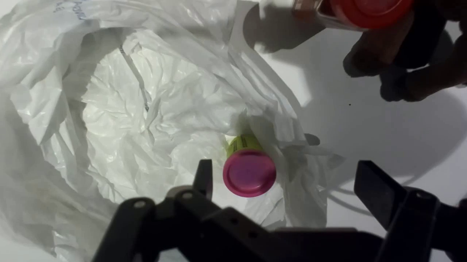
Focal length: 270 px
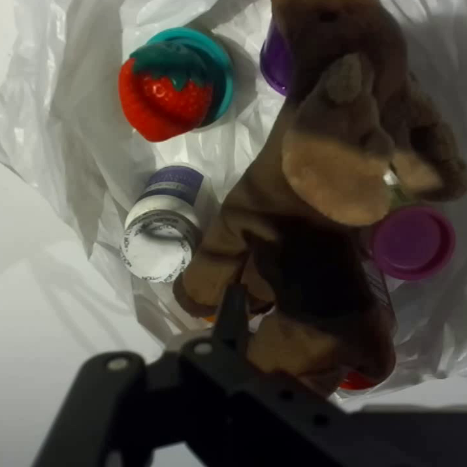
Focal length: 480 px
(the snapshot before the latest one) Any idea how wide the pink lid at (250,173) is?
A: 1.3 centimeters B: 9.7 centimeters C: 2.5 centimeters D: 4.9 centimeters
D
